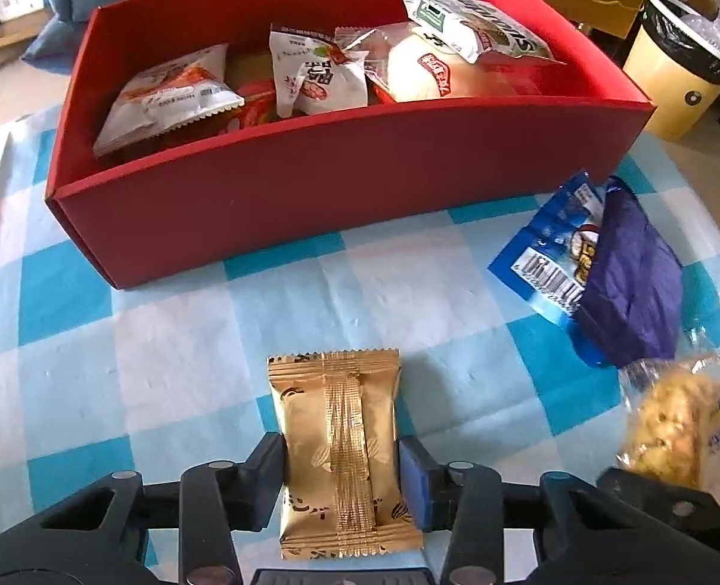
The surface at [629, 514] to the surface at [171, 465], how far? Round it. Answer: 15 centimeters
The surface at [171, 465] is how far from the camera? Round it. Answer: 15 centimeters
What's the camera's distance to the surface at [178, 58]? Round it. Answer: 25 centimeters
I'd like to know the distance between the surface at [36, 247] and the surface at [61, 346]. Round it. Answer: 7 centimeters
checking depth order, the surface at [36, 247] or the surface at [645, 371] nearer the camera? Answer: the surface at [645, 371]
